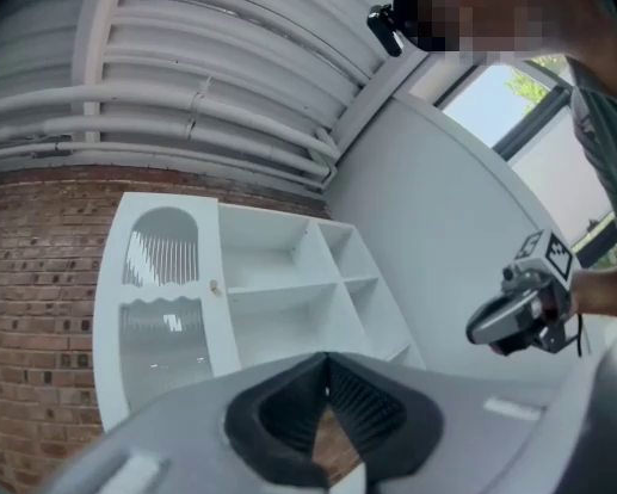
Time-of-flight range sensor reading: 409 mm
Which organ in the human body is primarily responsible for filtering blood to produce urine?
The kidney
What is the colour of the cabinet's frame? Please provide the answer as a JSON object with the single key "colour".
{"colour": "white"}
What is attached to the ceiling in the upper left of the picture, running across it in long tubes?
White pipes
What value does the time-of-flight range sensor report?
409 mm
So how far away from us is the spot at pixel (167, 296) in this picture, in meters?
0.34 meters
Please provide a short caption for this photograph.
Gripper view of shelving against a brick wall
